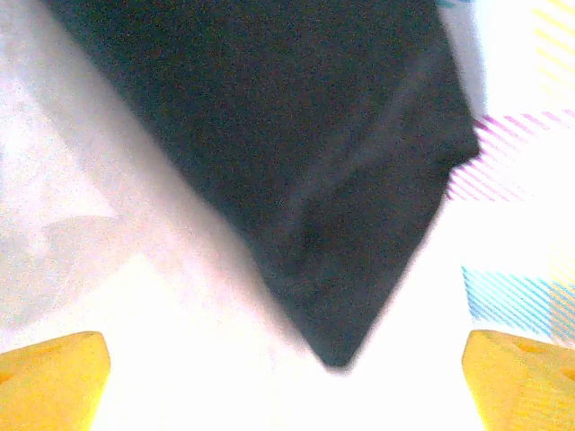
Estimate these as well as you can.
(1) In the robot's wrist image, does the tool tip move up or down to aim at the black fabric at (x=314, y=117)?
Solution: up
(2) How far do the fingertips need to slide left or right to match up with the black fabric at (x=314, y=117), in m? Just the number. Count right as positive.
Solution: +0.014
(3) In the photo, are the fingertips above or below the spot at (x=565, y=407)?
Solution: above
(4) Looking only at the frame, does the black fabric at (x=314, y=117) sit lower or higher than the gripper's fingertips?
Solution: higher
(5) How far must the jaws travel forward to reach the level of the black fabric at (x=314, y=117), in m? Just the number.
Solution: 0.089
